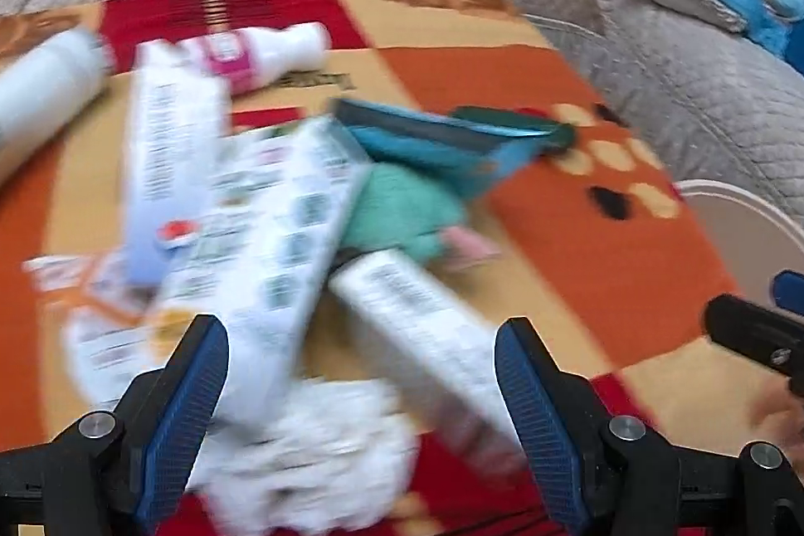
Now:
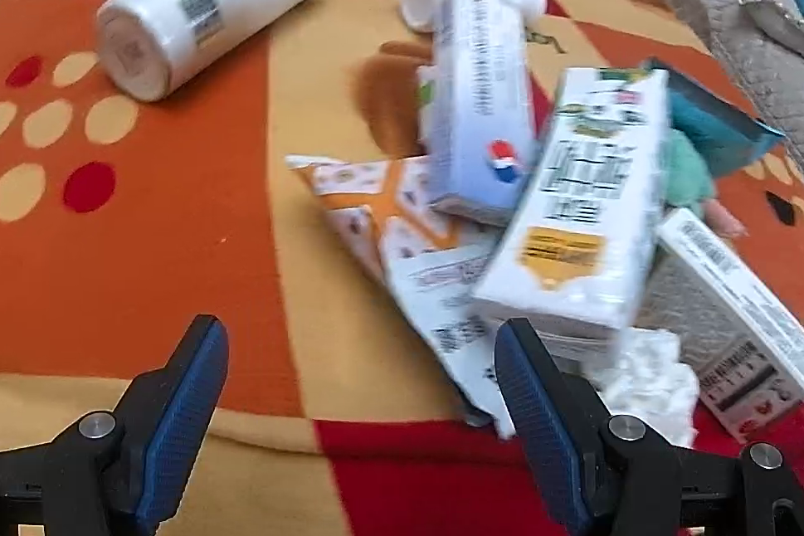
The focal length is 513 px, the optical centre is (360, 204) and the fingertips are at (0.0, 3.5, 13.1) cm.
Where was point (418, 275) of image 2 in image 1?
[97, 355]
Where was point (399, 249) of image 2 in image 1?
[80, 335]
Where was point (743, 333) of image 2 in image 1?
[438, 384]
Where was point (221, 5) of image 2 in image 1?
[3, 128]
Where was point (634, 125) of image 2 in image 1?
[265, 190]
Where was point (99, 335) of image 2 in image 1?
out of view
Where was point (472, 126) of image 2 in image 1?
[141, 214]
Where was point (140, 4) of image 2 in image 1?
out of view
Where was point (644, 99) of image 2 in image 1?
[291, 155]
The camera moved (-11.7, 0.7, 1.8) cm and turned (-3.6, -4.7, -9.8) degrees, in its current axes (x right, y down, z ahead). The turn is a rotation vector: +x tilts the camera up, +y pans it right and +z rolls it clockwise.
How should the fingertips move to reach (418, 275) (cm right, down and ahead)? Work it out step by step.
Same point in image 1: (97, 355)
Lens distortion: too large to triangulate
Estimated depth ~ 17.1 cm
Right of the camera = (x - centre x) * depth / focal length = (418 - 360) * 17.1 / 513 = 1.9 cm
Down from the camera = (y - centre y) * depth / focal length = (275 - 204) * 17.1 / 513 = 2.4 cm
Offset = (right, down, depth) - fingertips = (1.9, 2.4, 17.1) - (0.0, 3.5, 13.1) = (1.9, -1.1, 4.0) cm
Between the fingers? no
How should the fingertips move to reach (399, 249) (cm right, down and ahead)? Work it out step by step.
Same point in image 1: (80, 335)
Lens distortion: too large to triangulate
Estimated depth ~ 17.3 cm
Right of the camera = (x - centre x) * depth / focal length = (399 - 360) * 17.3 / 513 = 1.3 cm
Down from the camera = (y - centre y) * depth / focal length = (249 - 204) * 17.3 / 513 = 1.5 cm
Offset = (right, down, depth) - fingertips = (1.3, 1.5, 17.3) - (0.0, 3.5, 13.1) = (1.3, -2.0, 4.2) cm
Between the fingers? no
